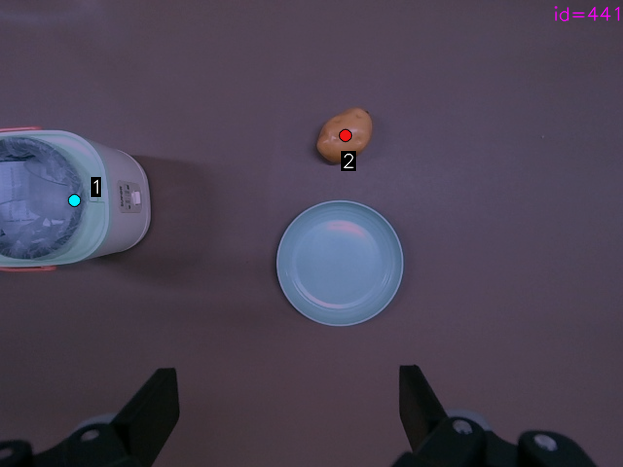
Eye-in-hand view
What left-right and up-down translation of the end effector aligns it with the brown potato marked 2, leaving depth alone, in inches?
The alignment correction needed for the brown potato marked 2 in the gripper's frame is 2.0 in right and 5.7 in up.
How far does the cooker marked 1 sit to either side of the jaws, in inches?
To be in line with the cooker marked 1, the fingertips should slide 10.6 in left.
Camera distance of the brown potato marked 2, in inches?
The brown potato marked 2 has a depth from the camera of 21.5 in.
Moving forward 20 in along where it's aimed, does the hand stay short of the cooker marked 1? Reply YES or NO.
NO
